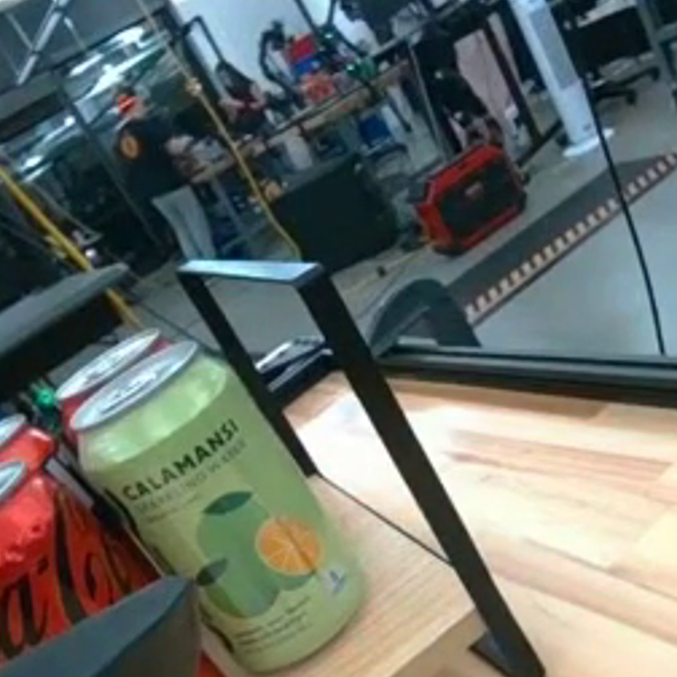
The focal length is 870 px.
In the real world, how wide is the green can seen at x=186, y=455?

I'd estimate 59 millimetres.

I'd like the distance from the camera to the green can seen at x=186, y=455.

Estimated at 298 millimetres.

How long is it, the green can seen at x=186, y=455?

Around 125 millimetres long.

